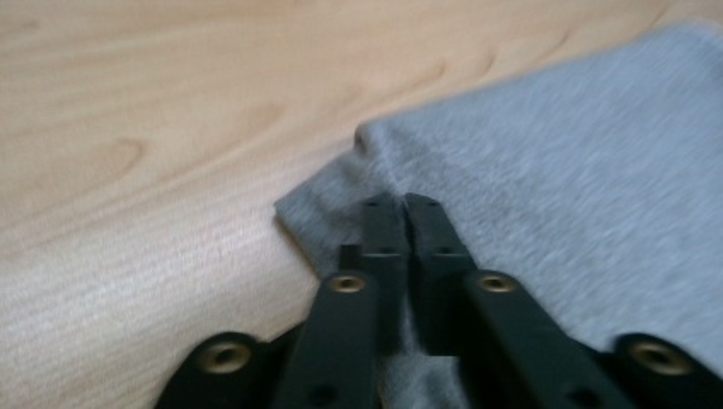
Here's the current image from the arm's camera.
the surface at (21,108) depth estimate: 12.0cm
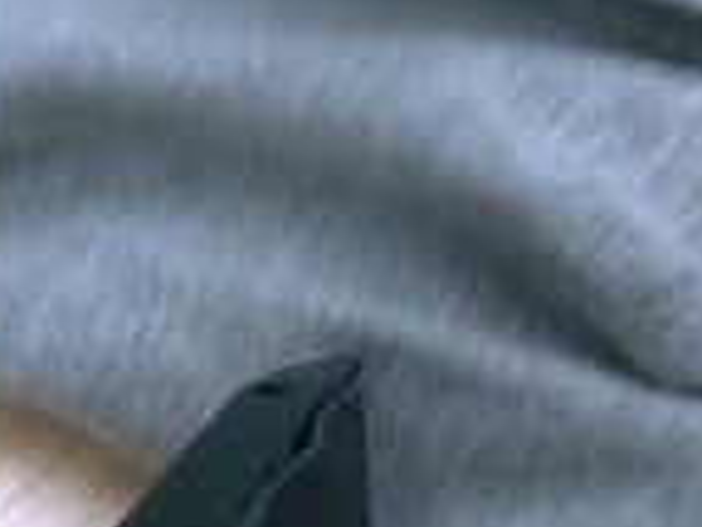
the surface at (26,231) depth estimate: 11.3cm
